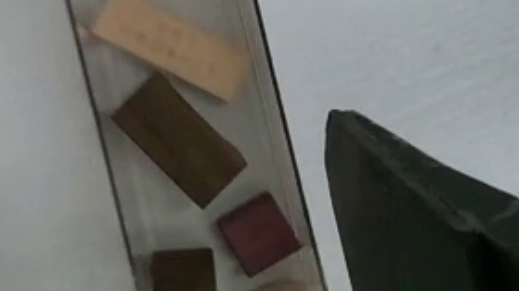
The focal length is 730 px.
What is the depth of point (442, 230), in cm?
8.9
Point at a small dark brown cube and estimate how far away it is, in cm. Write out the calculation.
Position in the image: (184, 271)
Opposite edges: (151, 275), (214, 272)
Span in pixels = √((214 − 151)² + (275 − 272)²) = 63 px
Real span ≈ 3.1 cm
Distance = focal length × real span ÷ span in pixels = 730 × 3.1 ÷ 63 = 35.9 cm
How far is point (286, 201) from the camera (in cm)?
36.3
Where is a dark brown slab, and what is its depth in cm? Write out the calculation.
Position in the image: (182, 139)
Opposite edges: (133, 93), (226, 186)
Span in pixels = √((226 − 133)² + (186 − 93)²) = 132 px
Real span ≈ 6.1 cm
Distance = focal length × real span ÷ span in pixels = 730 × 6.1 ÷ 132 = 33.7 cm
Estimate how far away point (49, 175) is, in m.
0.366
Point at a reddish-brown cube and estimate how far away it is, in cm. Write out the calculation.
Position in the image: (258, 230)
Opposite edges: (240, 204), (275, 263)
Span in pixels = √((275 − 240)² + (263 − 204)²) = 69 px
Real span ≈ 3.3 cm
Distance = focal length × real span ÷ span in pixels = 730 × 3.3 ÷ 69 = 34.9 cm
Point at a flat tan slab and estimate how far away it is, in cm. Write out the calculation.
Position in the image: (165, 41)
Opposite edges: (100, 6), (245, 81)
Span in pixels = √((245 − 100)² + (81 − 6)²) = 163 px
Real span ≈ 8.1 cm
Distance = focal length × real span ÷ span in pixels = 730 × 8.1 ÷ 163 = 36.3 cm
